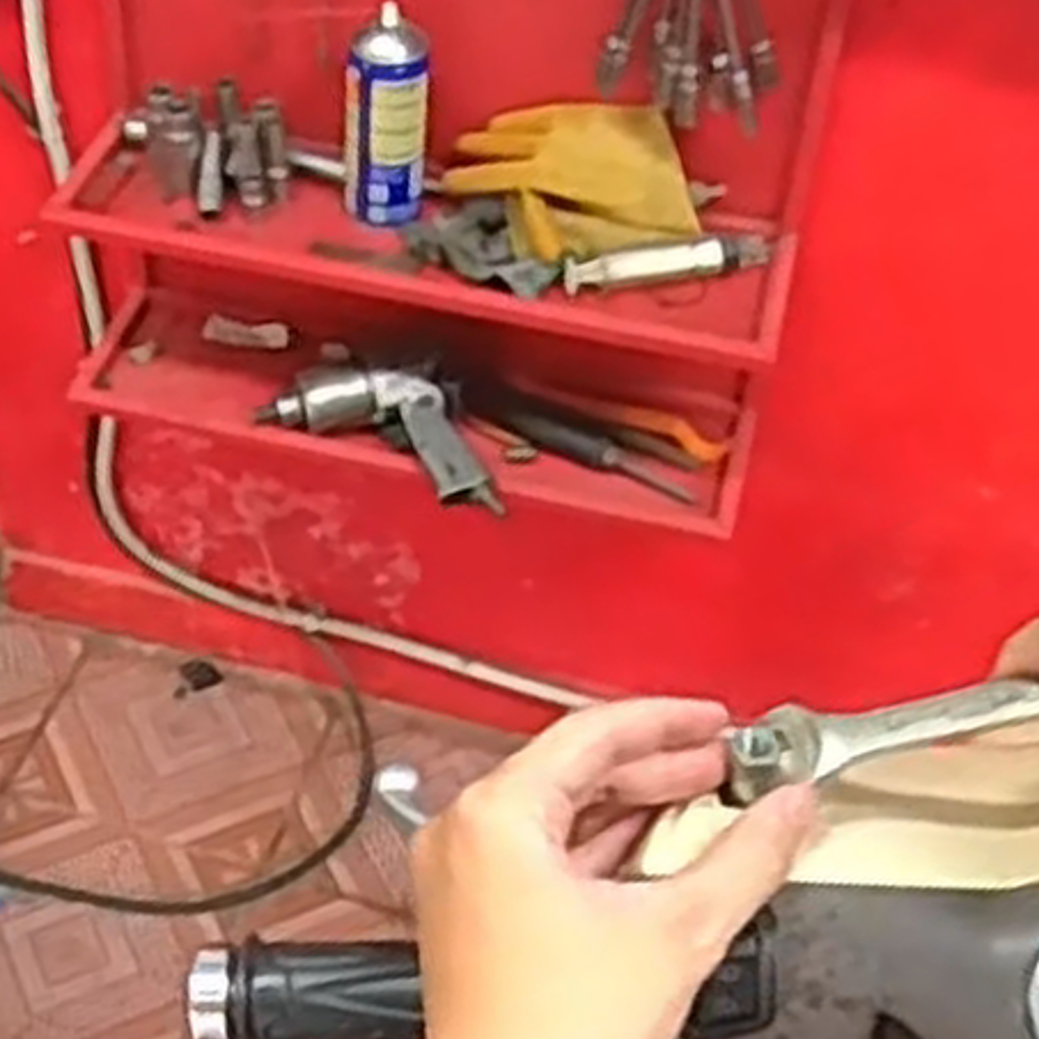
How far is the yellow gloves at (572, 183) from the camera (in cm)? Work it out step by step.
Opposite edges: (444, 191), (680, 152)
Actual span across the line of sight: about 18.7 cm
Span in pixels = sqrt((680 - 444)^2 + (191 - 152)^2) = 239 px
Focal length: about 1720 px
Distance from the camera = focal length * actual span / span in pixels = 1720 * 18.7 / 239 = 134.6 cm
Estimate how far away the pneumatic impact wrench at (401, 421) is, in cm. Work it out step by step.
Opposite edges: (264, 407), (503, 513)
Actual span across the line of sight: about 22.4 cm
Span in pixels = sqrt((503 - 264)^2 + (513 - 407)^2) = 261 px
Distance from the camera = focal length * actual span / span in pixels = 1720 * 22.4 / 261 = 147.6 cm
